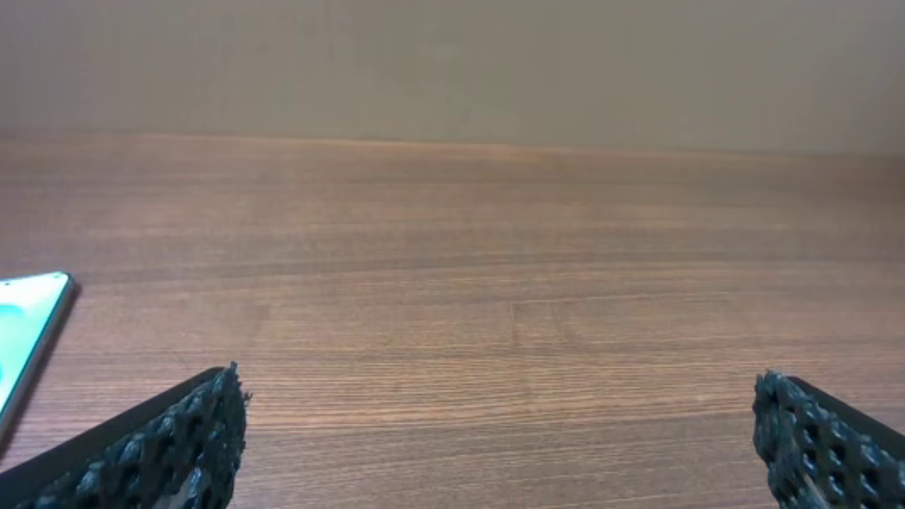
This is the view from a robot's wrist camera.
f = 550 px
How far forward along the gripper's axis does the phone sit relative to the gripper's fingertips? about 20 cm
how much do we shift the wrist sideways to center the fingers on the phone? left: 30 cm
